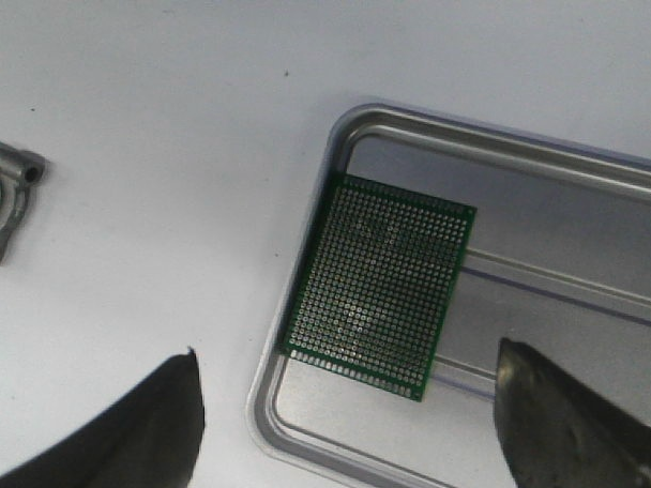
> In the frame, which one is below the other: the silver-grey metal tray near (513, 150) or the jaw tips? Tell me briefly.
The jaw tips appear below the silver-grey metal tray near (513, 150) in the frame.
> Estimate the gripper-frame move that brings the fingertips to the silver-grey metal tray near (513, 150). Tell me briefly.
67 millimeters right, 31 millimeters up and 117 millimeters forward.
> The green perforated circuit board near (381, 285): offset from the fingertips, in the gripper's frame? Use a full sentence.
The gripper should go 14 millimeters right, 21 millimeters down and 100 millimeters forward.
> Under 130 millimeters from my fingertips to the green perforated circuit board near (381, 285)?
yes
